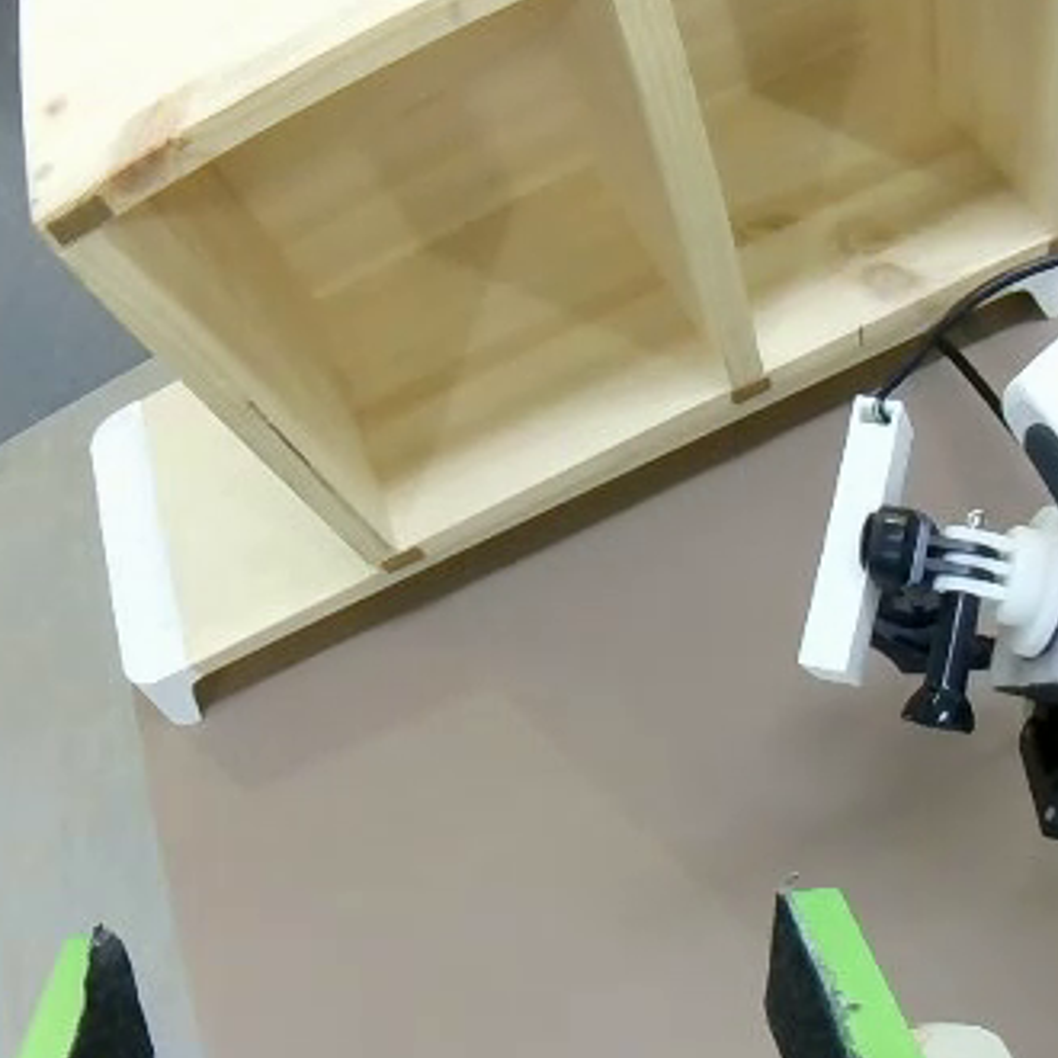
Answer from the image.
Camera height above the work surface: 542 millimetres.
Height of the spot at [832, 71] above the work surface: 75 millimetres.
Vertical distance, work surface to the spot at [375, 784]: 0 millimetres.
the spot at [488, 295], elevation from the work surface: 71 millimetres.
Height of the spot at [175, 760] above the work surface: 0 millimetres.
